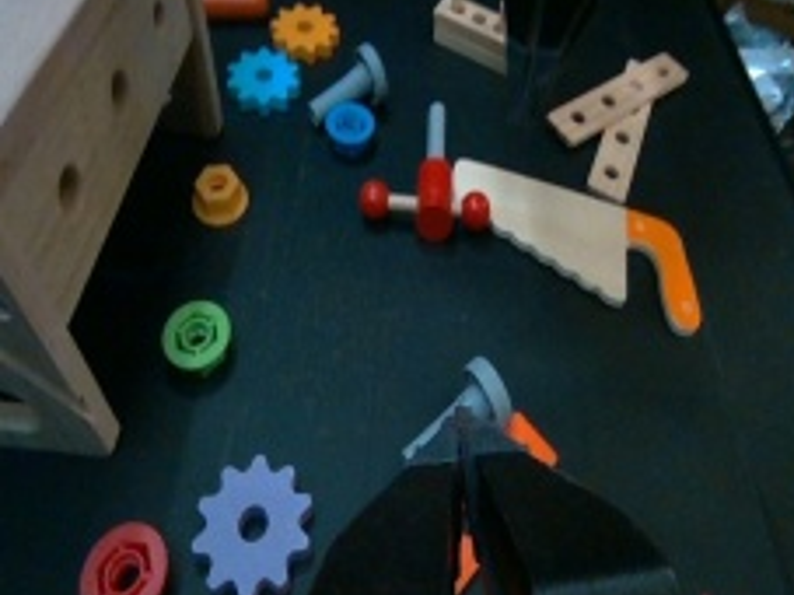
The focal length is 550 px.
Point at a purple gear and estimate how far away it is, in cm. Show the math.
Pixel: (253, 533)
Endpoints: (204, 530), (302, 530)
Size in the image = 302 − 204 = 98 px
Real size ≈ 5.0 cm
Distance = focal length × real size ÷ size in the image = 550 × 5.0 ÷ 98 = 28.1 cm
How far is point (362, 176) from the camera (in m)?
0.414
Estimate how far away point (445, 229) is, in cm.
38.7
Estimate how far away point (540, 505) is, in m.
0.094
